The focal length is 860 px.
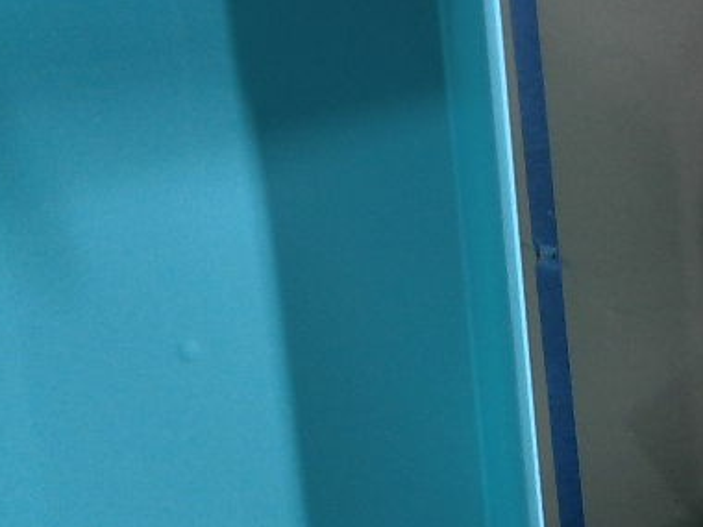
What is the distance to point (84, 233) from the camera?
339 millimetres

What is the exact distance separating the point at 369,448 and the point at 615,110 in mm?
162

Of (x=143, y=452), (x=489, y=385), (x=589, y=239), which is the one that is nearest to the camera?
(x=489, y=385)

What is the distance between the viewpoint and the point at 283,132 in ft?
1.077

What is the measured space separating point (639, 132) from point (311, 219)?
12.8 cm

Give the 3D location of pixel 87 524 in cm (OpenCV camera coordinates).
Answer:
(-10.6, 10.5, 35.3)

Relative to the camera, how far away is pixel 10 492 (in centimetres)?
35.4

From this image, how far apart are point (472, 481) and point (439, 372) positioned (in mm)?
47

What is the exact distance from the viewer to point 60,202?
13.31 inches

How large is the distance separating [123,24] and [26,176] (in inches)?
2.69

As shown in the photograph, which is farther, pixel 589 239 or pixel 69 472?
pixel 69 472

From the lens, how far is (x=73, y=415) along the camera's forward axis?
34.8 cm

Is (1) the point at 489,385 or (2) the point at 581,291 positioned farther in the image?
(2) the point at 581,291

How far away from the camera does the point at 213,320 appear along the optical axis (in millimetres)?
339

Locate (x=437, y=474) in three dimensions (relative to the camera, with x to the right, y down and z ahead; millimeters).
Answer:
(34, 84, 340)

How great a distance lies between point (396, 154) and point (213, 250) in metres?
0.079

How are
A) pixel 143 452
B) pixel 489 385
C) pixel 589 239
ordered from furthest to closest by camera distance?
pixel 143 452 > pixel 589 239 > pixel 489 385

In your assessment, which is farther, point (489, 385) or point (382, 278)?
point (382, 278)

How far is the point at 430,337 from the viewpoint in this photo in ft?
1.095

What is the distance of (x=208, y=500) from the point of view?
34.8 centimetres

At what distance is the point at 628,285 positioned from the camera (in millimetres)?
326

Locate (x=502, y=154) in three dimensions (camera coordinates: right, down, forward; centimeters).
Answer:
(3.9, -2.9, 22.3)

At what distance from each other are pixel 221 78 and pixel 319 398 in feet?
0.420
